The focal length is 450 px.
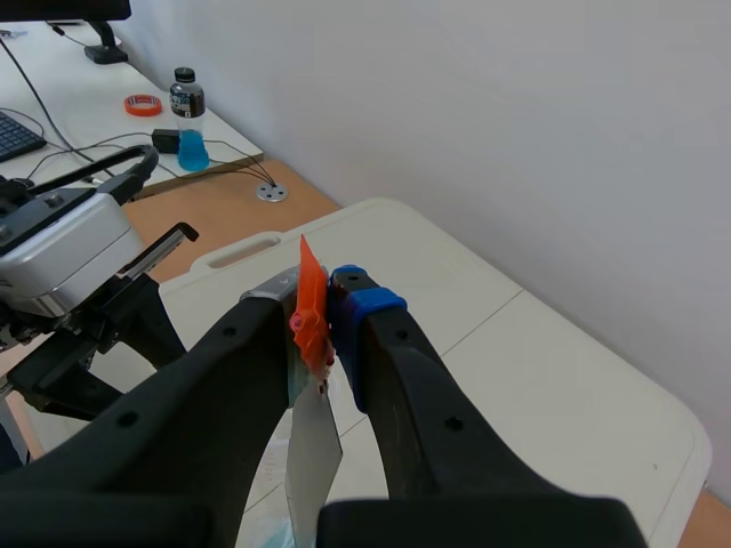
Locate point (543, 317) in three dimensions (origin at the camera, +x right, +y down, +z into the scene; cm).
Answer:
(22.2, 6.0, 58.1)

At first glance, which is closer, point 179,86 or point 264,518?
point 264,518

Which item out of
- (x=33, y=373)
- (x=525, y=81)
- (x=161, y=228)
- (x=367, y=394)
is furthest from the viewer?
(x=161, y=228)

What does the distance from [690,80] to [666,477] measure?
1.416ft

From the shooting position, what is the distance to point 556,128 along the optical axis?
24.51 inches

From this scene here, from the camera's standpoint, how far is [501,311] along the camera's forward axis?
57.7 cm

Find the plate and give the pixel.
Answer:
[310,458]

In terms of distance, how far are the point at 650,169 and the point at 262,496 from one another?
57.8 centimetres

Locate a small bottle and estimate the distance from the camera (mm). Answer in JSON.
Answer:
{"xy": [187, 135], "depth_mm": 994}

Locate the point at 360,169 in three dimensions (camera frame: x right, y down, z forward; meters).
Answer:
(-0.025, -0.215, 0.942)

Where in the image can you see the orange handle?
(307, 314)

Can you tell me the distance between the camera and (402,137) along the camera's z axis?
82.6 cm

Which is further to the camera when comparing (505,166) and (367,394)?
(505,166)

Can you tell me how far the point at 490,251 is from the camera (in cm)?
79.3

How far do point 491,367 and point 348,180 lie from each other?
1.954 feet

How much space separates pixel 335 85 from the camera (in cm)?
89.1

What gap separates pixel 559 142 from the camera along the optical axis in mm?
628

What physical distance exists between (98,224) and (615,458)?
49.9cm

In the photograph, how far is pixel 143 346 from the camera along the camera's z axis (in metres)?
0.243

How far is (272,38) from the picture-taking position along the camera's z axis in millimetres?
963
